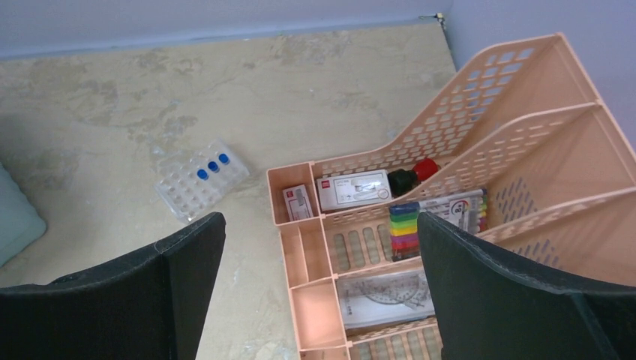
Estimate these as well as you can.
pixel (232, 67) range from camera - 25.1 inches
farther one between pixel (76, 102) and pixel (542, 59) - Pixel (76, 102)
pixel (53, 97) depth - 24.2 inches
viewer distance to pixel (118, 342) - 2.8 inches
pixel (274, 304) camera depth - 19.0 inches
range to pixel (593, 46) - 13.9 inches
